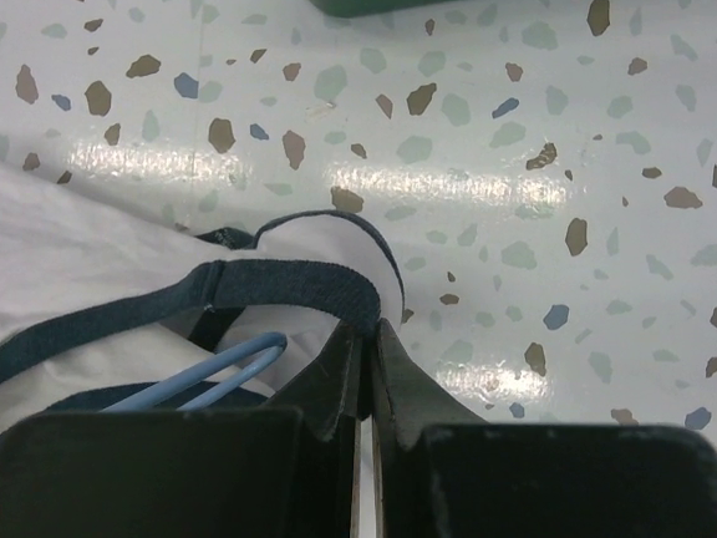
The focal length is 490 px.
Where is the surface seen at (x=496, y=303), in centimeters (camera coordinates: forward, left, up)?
(27.1, -7.7, -1.9)

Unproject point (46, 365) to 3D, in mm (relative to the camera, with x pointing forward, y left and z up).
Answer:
(226, 143, -44)

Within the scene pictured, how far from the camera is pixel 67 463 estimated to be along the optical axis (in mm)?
32

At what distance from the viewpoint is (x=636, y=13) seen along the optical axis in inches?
10.20

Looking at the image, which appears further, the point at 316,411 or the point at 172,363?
the point at 172,363

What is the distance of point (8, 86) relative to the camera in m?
0.27

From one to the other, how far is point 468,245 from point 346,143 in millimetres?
87

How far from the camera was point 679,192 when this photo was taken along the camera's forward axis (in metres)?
0.26

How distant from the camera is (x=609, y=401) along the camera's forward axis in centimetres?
27.1

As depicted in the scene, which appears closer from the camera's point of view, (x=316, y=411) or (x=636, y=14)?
(x=316, y=411)

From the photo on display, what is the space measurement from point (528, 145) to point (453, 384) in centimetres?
13.9

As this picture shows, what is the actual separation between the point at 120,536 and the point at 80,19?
0.32 meters

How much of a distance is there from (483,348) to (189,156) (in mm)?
195

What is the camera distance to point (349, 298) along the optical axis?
0.14 m

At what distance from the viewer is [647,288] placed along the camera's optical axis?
26.7 cm

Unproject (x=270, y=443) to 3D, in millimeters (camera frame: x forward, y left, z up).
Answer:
(34, 6, -12)

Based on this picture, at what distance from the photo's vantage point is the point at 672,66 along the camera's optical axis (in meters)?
0.26

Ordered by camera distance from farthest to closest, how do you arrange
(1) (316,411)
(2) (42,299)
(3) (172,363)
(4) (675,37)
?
(4) (675,37)
(2) (42,299)
(3) (172,363)
(1) (316,411)

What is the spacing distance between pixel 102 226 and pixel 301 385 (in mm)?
195

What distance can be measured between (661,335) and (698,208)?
73 mm

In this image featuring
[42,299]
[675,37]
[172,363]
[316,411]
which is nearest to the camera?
[316,411]

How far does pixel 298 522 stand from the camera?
0.04m
